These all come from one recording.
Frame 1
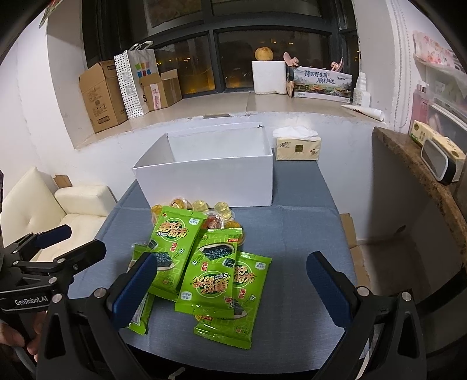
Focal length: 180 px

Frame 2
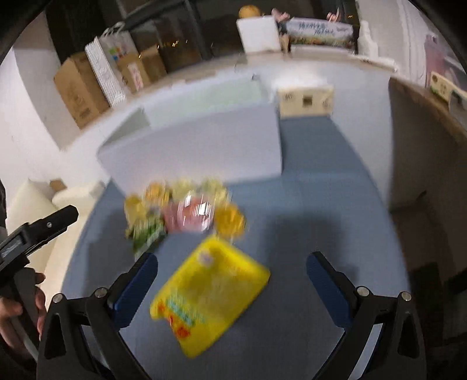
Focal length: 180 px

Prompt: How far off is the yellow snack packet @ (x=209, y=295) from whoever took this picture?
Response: 6.5 inches

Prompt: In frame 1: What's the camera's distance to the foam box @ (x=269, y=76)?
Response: 27.5 inches

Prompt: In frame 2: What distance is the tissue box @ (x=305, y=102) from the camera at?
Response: 12.9 inches

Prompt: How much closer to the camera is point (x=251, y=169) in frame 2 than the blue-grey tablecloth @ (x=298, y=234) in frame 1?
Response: 2.4 inches

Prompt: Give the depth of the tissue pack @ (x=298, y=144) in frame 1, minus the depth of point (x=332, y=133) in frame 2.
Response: 6.4 inches

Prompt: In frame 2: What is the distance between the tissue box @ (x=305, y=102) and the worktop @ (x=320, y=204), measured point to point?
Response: 10.1 inches

